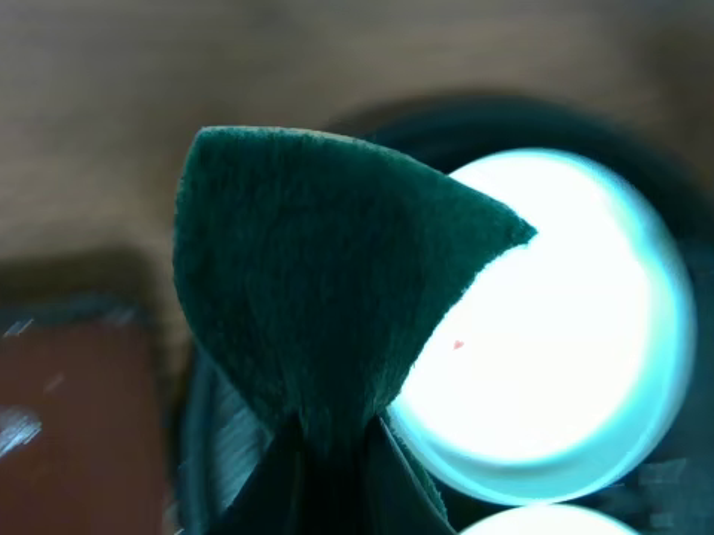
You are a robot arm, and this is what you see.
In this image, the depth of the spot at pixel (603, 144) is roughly 0.299 m.
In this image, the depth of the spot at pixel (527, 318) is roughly 0.285 m.
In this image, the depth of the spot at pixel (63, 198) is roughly 0.232 m.
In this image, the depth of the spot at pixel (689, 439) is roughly 0.303 m.
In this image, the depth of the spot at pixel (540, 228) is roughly 0.291 m.
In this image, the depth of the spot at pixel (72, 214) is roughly 0.232 m.
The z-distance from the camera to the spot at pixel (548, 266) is 0.291 m.
